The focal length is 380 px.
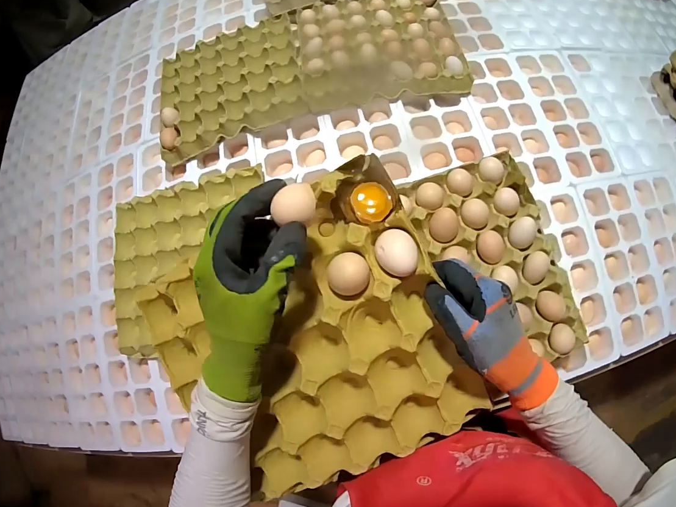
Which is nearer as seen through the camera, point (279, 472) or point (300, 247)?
point (300, 247)

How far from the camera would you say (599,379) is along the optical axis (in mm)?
1347

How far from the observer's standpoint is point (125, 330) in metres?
0.545

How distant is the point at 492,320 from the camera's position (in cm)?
28.3

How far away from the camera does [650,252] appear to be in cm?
49.1

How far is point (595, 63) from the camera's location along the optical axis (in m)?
0.591

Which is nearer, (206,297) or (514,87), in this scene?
(206,297)

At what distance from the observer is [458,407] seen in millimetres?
330

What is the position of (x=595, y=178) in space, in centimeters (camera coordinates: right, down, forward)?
(44.9, -13.7, 53.3)

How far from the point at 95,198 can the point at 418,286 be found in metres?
0.687

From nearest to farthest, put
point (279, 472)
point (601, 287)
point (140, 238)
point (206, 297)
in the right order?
point (206, 297) → point (279, 472) → point (601, 287) → point (140, 238)

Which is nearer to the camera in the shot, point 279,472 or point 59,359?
point 279,472

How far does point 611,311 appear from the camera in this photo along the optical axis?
0.482 metres

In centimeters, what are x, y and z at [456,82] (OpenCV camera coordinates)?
(20.4, -29.9, 58.2)

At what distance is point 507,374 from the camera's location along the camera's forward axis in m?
0.277

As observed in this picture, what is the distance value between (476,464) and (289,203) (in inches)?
10.07

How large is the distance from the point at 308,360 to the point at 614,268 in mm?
547

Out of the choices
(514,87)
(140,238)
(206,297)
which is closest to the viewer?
(206,297)

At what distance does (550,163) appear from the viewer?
0.579m

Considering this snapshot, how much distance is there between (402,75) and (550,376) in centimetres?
52.6

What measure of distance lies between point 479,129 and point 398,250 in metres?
0.386

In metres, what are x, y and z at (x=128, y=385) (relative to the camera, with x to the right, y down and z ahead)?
(-0.382, 0.234, 0.570)

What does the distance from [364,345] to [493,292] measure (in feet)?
0.406
